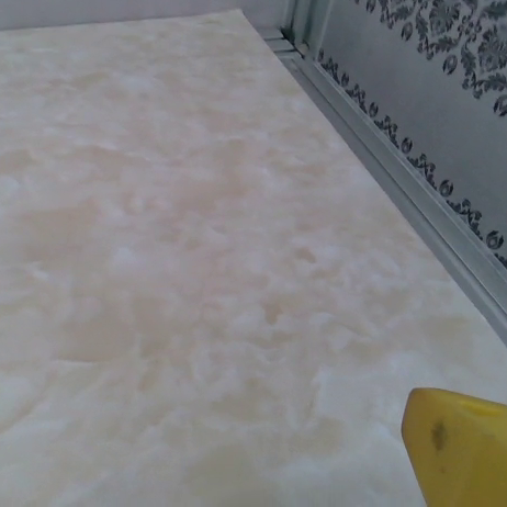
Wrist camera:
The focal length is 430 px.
Figure out whether the aluminium frame rail near (409, 189) lies left or right of the hand.
A: right
B: left
Answer: A
